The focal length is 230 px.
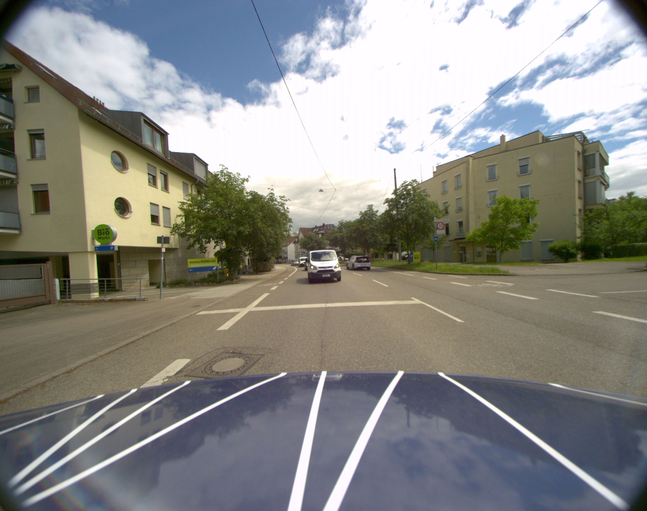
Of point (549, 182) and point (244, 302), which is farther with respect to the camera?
point (549, 182)

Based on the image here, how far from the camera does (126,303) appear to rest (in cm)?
985

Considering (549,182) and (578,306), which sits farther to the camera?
(549,182)

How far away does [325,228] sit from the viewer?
76890 mm

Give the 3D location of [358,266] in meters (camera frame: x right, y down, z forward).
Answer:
(3.21, 0.78, 21.51)

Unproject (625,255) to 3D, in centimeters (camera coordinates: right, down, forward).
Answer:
(2314, -18, 1747)

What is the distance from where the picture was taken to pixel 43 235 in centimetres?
1154

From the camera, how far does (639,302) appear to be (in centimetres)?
649

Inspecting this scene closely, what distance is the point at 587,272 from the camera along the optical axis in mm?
12263

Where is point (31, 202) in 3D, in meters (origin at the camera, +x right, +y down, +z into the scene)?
(-14.86, -2.81, 11.53)

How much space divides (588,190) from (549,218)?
240 inches

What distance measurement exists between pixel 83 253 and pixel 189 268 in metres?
5.75

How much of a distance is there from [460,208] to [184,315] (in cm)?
3116

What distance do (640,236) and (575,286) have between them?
21.1 meters

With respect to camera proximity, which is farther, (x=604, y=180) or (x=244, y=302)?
(x=604, y=180)

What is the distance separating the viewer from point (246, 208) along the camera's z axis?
16147mm

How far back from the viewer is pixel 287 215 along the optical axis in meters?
20.2

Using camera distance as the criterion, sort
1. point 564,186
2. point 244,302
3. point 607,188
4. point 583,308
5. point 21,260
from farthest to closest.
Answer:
point 607,188, point 564,186, point 21,260, point 244,302, point 583,308

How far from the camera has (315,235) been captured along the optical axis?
67.7 meters

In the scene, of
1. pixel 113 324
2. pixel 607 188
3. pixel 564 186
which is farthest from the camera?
pixel 607 188

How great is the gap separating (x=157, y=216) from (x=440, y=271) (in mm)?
21113

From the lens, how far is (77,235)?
1153 cm

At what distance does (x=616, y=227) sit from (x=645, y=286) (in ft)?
68.3
